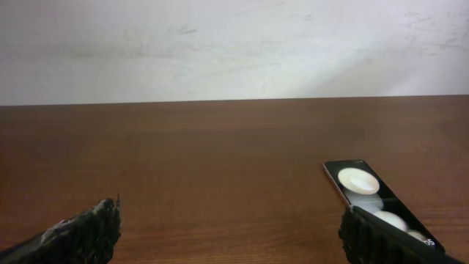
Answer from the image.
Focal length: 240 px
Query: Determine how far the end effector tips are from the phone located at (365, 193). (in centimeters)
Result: 30.7 cm
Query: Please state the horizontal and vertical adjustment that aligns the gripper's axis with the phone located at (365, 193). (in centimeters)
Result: 18.5 cm to the right; 15.2 cm down
